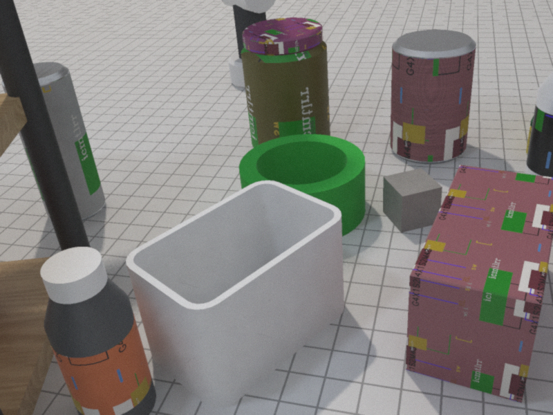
- From this vantage point, how far off is the cube at [411, 199]? [inches]
- Roughly 18.1 in from the viewpoint.
- From this vantage point, how far off is the bottle at [95, 337]? [inches]
- Roughly 11.7 in from the viewpoint.
- From this vantage point, how far off is the bin at [254, 309]? [inches]
- Roughly 13.0 in from the viewpoint.
- From this vantage point, how far off is the spot at pixel [408, 98]? [inches]
- Roughly 21.1 in from the viewpoint.
- From this vantage point, how far off is the box at [482, 281]? [inches]
- Roughly 12.1 in from the viewpoint.
- From this vantage point, how far off is the spot at pixel [346, 227]? [inches]
- Roughly 18.8 in from the viewpoint.
- Estimate, in the real 3D scene, the distance from the cube at [411, 199] to the bottle at [95, 337]. [inches]
- Just about 10.5 in.
- Tell me the distance from the camera to the spot at pixel [506, 356]. [inches]
- The spot at pixel [506, 356] sits about 12.4 in away.
